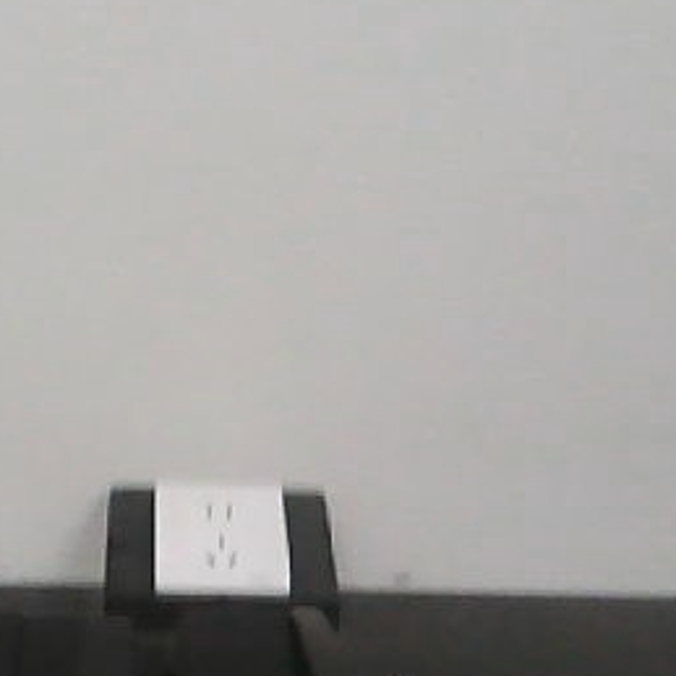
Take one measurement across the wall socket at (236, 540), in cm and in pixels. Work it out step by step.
Actual size: about 8.5 cm
Opposite edges: (155, 540), (285, 540)
Size in the image = 285 - 155 = 130 px
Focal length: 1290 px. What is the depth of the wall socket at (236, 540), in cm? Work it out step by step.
Depth = focal length * actual size / size in the image = 1290 * 8.5 / 130 = 84.3 cm
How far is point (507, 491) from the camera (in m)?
0.89
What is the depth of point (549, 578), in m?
0.90
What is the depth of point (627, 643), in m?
0.81
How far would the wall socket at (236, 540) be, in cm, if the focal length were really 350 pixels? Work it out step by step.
Depth = focal length * actual size / size in the image = 350 * 8.5 / 130 = 22.9 cm
